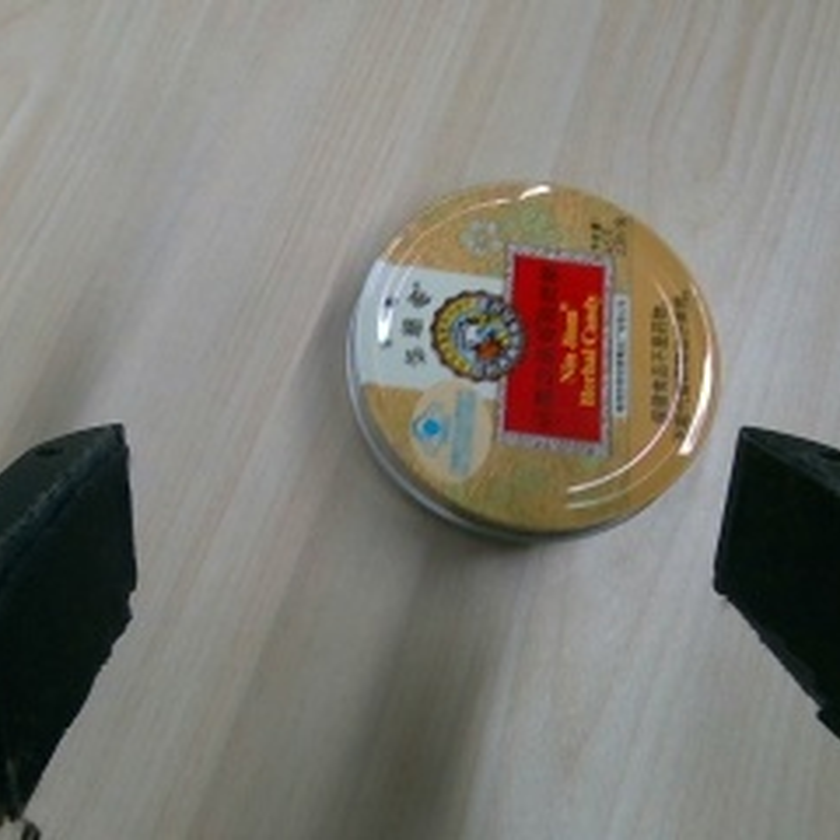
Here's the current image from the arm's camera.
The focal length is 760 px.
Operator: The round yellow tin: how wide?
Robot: 70 millimeters.
